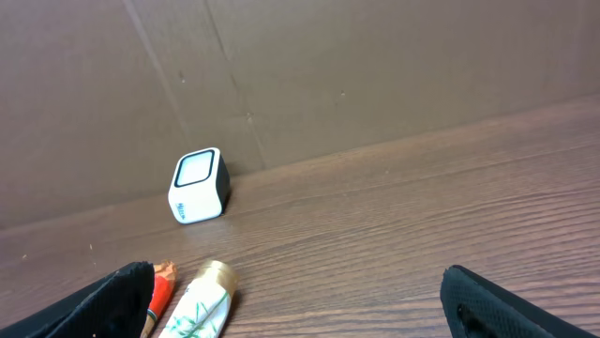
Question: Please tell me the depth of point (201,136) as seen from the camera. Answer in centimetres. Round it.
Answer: Around 65 centimetres

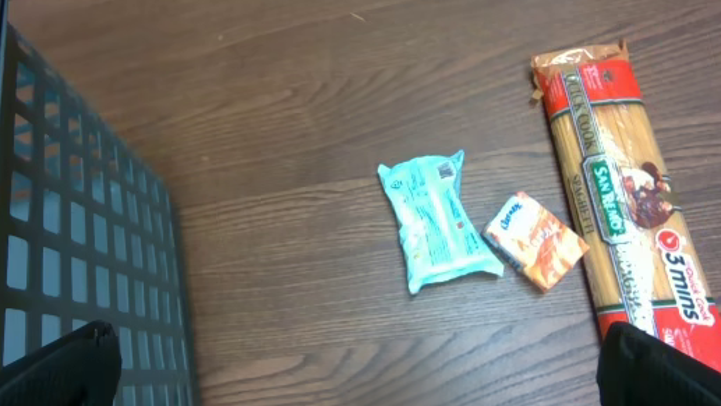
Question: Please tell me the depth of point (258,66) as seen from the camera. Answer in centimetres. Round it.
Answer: Around 53 centimetres

